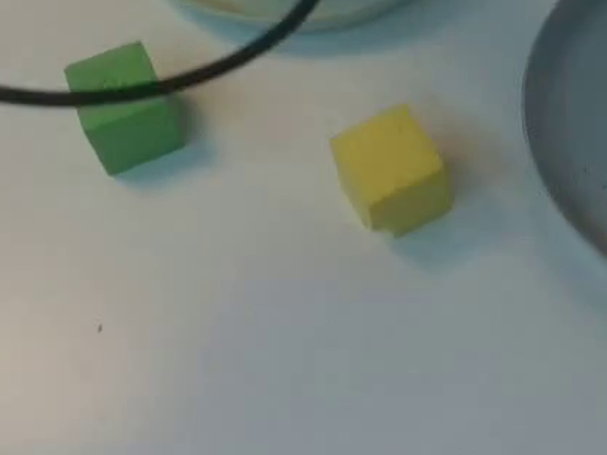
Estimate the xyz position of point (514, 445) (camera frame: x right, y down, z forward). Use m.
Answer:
(0.078, 0.081, 0.489)

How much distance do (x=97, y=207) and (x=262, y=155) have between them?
73 mm

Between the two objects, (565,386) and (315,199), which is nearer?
(565,386)

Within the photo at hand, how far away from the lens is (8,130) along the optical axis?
59.7cm

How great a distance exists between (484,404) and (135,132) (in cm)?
18.4

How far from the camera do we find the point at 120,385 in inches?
20.83

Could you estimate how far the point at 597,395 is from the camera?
49.1 cm

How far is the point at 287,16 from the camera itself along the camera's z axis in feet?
1.904

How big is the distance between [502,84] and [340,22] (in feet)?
0.254

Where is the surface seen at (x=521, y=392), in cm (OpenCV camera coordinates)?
(8.2, 6.2, 49.7)

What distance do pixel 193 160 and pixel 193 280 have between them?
0.057 metres

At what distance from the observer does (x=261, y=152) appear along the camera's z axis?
0.568m

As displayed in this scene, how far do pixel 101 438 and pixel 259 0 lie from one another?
0.207 meters

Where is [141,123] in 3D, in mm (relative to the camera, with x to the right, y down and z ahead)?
(-67, -43, 553)

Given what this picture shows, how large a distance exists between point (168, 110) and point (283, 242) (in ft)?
0.239

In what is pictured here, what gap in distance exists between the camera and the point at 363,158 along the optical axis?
0.517m

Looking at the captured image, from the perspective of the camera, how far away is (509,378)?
0.501 metres

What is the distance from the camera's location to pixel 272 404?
20.23 inches

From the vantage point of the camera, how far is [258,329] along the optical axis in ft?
1.736
